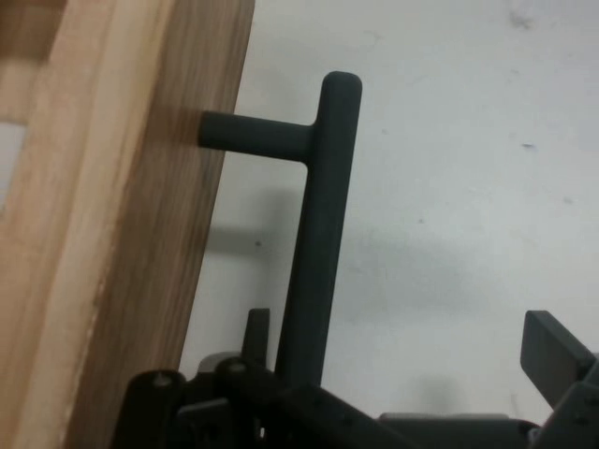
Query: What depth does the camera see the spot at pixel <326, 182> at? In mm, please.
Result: 177 mm or so.
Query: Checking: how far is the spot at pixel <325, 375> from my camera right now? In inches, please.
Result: Roughly 10 in.
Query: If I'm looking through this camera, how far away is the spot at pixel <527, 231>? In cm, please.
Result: It's roughly 27 cm from the lens.
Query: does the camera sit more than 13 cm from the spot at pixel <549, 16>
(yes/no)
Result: yes
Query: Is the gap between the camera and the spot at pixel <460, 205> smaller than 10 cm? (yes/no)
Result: no
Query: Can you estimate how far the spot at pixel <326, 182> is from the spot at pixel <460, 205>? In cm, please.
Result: About 12 cm.
